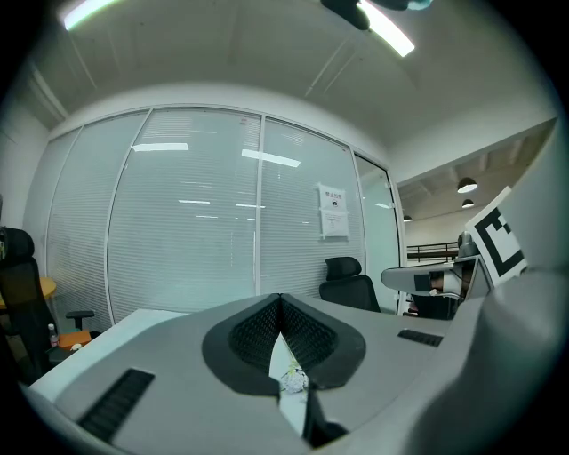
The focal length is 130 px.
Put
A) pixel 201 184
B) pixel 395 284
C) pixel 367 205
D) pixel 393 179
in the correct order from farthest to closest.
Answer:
pixel 393 179, pixel 367 205, pixel 201 184, pixel 395 284

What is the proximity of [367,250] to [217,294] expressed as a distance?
1458 millimetres

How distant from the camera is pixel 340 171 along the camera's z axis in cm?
135.9

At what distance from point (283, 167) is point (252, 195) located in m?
0.38

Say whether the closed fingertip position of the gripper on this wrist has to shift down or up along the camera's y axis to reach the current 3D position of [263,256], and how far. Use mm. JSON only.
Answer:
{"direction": "down", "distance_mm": 153}

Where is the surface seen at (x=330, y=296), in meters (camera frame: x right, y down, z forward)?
(0.326, 0.486, 0.851)

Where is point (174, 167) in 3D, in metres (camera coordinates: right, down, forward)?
(-0.800, -0.439, 0.779)

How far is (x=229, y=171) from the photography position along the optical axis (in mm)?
923

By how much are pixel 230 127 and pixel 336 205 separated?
1213 mm

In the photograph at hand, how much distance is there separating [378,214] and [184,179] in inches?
84.38

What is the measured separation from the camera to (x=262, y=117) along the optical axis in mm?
1096

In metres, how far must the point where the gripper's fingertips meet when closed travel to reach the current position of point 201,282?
0.88

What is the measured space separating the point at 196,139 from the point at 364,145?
220.1 centimetres

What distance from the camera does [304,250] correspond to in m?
1.05

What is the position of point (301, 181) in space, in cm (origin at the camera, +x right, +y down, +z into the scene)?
(16.0, -40.0, 113.9)

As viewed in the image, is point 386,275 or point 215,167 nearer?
point 386,275

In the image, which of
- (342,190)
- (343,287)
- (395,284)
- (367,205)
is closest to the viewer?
(395,284)

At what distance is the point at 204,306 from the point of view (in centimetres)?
72.1

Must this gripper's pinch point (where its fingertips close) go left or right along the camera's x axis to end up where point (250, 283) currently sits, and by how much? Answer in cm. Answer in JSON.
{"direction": "left", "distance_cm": 23.3}

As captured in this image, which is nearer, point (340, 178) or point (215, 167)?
point (215, 167)

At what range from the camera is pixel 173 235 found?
0.73 metres

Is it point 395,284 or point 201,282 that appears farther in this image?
point 201,282

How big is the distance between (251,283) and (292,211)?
0.62 m

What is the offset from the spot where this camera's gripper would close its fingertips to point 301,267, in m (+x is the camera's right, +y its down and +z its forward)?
(0.134, 0.266, 0.905)

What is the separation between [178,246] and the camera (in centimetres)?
73.1

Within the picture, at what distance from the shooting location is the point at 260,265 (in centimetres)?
90.6

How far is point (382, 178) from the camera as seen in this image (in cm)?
184.8
